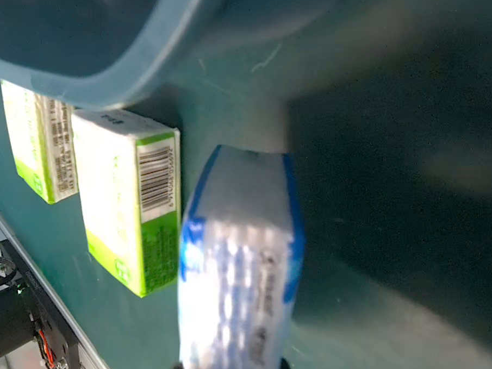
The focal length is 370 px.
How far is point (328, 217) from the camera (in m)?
0.116
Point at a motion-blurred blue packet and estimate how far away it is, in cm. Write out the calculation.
Pixel: (240, 231)
Endpoints: (179, 330), (284, 340)
Apparent span = √((284 - 179)² + (340 - 330)²) = 105 px
Physical span ≈ 2.0 cm
Distance = focal length · physical span / apparent span = 370 · 2.0 / 105 = 7.0 cm
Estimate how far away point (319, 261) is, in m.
0.123
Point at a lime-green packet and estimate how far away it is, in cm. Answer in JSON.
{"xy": [128, 149], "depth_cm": 14.4}
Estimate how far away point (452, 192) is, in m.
0.090
